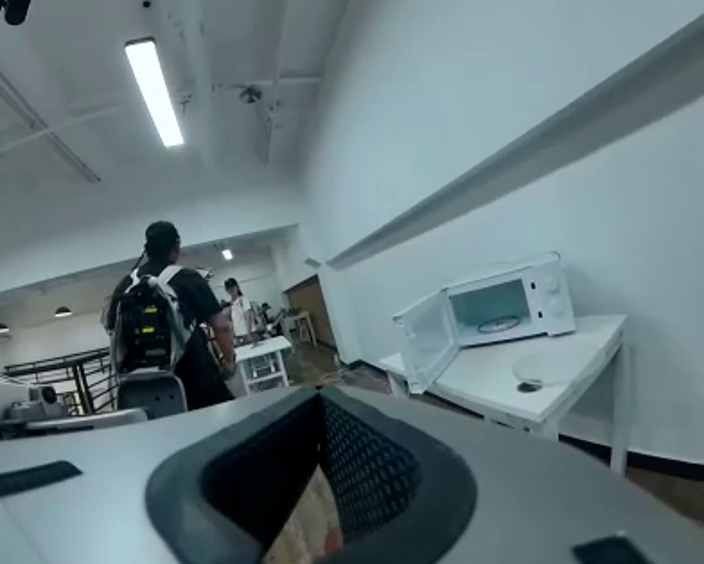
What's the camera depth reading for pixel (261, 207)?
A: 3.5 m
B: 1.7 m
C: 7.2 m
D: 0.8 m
A
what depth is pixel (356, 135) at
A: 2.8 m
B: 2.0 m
B
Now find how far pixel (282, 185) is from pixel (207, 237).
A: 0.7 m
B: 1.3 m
B
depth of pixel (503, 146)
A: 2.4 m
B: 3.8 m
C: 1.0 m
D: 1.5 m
C
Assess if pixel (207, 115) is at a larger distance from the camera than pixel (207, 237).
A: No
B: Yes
A
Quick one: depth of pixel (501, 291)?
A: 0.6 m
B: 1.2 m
B
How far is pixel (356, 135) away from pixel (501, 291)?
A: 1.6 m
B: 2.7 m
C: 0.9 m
A
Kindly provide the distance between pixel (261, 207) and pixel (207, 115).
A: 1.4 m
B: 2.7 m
A
